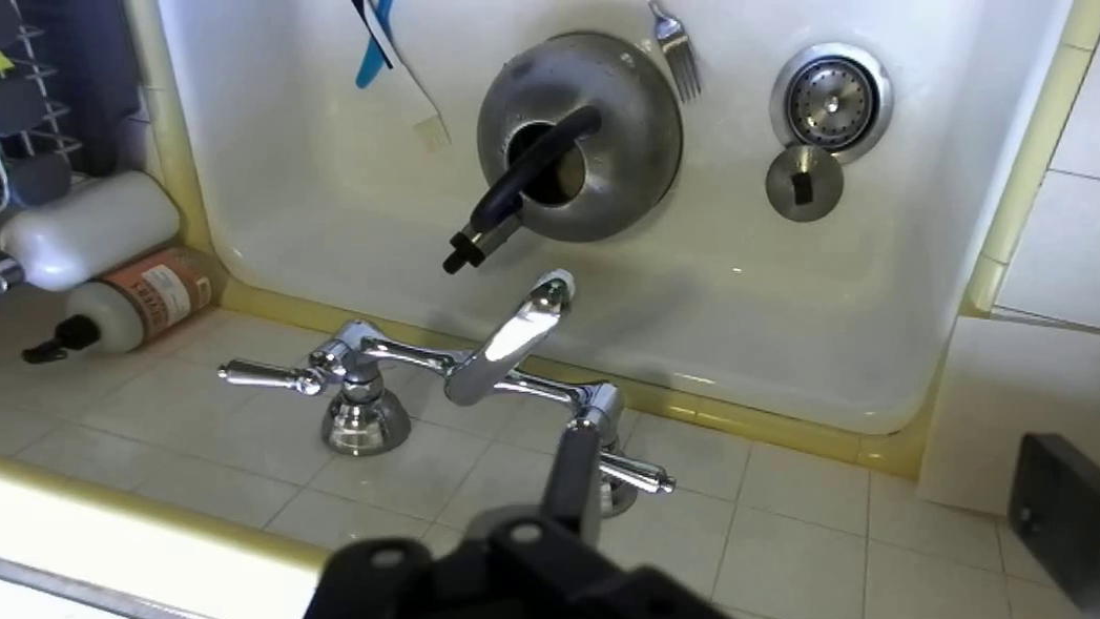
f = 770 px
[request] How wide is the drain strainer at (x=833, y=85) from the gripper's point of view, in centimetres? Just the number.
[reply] 10.9
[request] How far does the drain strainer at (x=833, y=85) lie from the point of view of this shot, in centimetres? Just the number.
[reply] 71.1
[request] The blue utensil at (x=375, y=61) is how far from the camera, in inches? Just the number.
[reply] 31.6
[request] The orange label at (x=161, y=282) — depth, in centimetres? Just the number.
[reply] 71.9
